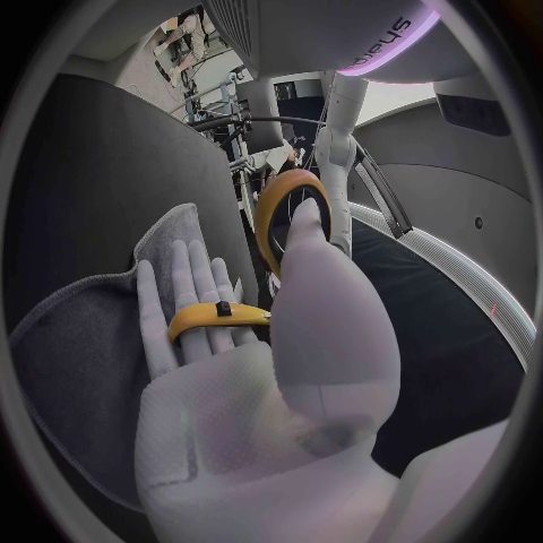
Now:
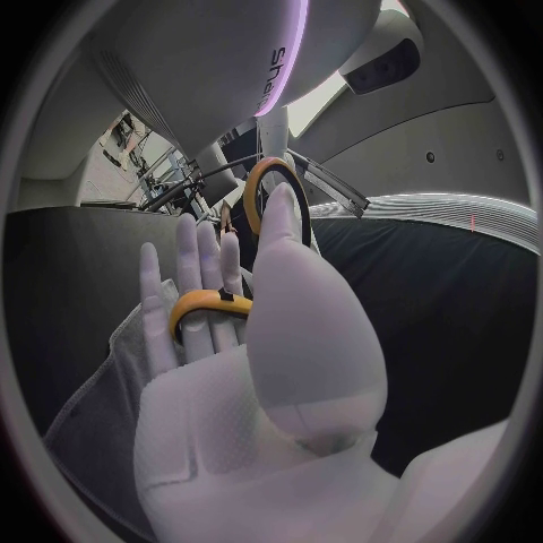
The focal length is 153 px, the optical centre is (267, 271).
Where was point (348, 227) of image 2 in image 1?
[378, 241]
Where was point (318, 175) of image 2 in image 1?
[370, 174]
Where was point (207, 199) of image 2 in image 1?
[249, 145]
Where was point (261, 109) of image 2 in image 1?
[354, 68]
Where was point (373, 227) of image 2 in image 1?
[401, 255]
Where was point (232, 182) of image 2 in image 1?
[278, 139]
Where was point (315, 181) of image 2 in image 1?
[365, 178]
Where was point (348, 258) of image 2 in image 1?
[368, 270]
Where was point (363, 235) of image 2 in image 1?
[389, 257]
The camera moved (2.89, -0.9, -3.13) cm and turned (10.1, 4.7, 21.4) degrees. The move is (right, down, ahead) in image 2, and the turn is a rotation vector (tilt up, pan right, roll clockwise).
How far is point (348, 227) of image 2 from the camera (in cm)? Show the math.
In image 1: (378, 241)
Lens distortion: too large to triangulate
Depth ≈ 190.9 cm
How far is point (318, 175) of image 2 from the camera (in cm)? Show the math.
In image 1: (370, 174)
Lens distortion: too large to triangulate
Depth ≈ 71.2 cm
